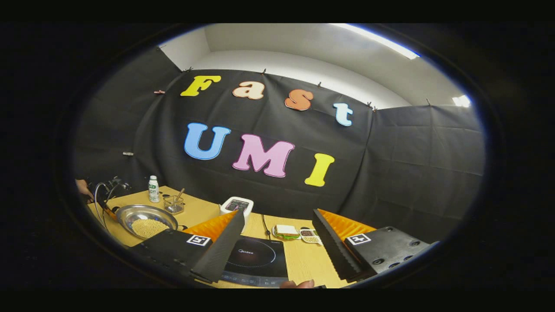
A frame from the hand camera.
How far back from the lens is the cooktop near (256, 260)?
Approx. 333 mm
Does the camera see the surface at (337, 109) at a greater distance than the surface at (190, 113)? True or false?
True
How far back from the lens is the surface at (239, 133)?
Approx. 835 mm
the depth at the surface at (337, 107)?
Approx. 854 mm
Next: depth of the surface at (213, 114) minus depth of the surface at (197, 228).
Approx. 717 mm
